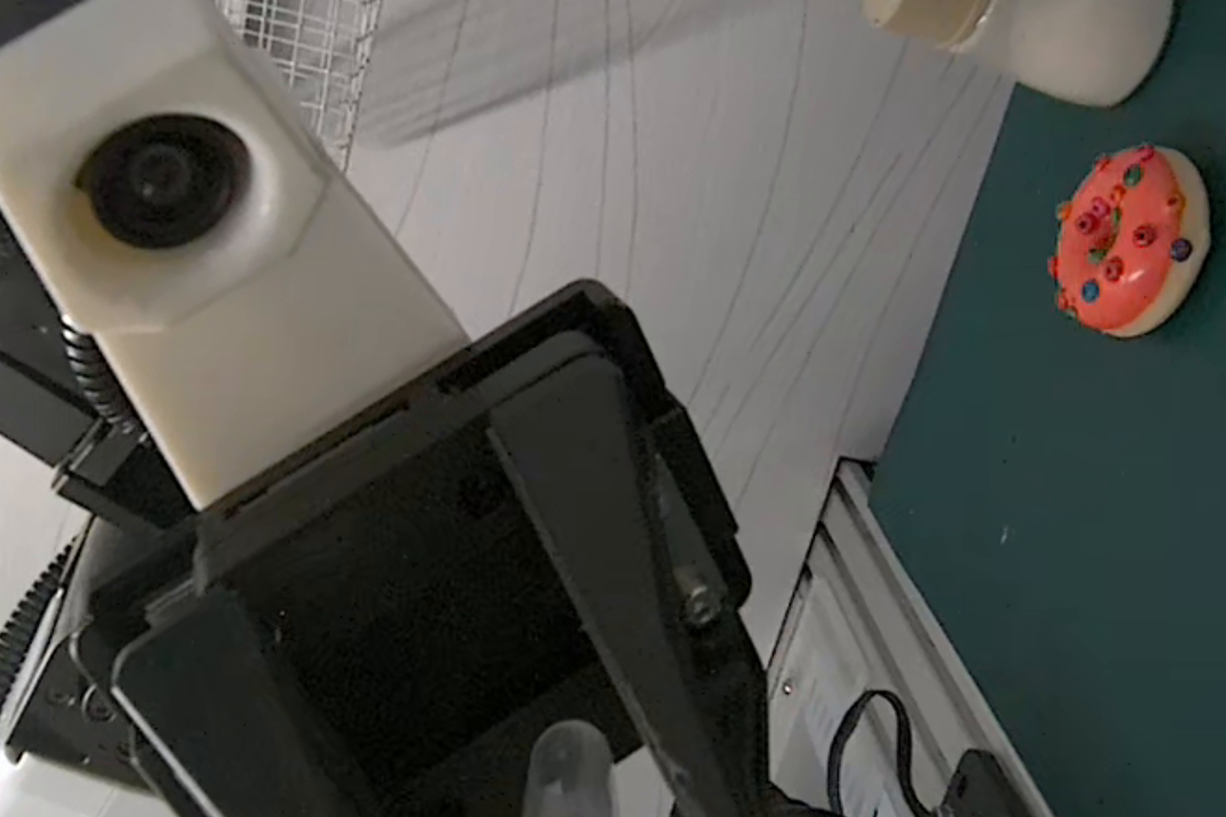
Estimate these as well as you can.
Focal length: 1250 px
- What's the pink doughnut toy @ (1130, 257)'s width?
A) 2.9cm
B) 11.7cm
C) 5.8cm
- C) 5.8cm
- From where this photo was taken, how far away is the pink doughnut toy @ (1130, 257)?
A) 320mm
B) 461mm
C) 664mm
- B) 461mm
